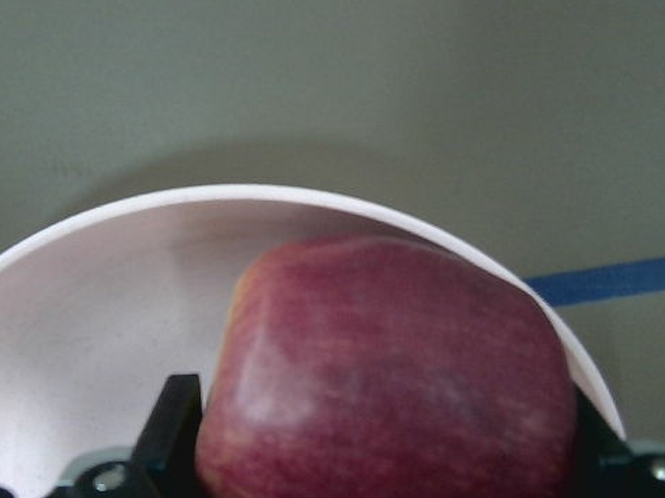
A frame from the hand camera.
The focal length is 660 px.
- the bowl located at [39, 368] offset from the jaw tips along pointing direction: 0.013 metres.
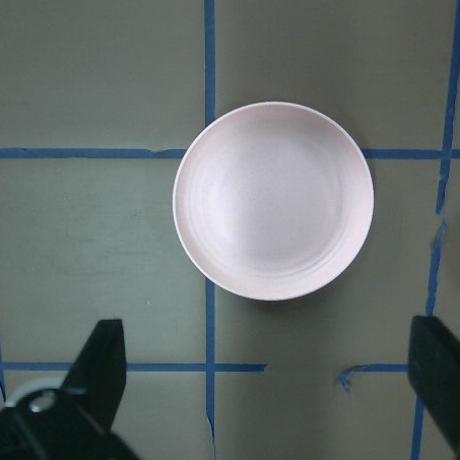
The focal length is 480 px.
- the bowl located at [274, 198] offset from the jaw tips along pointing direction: 0.332 metres.
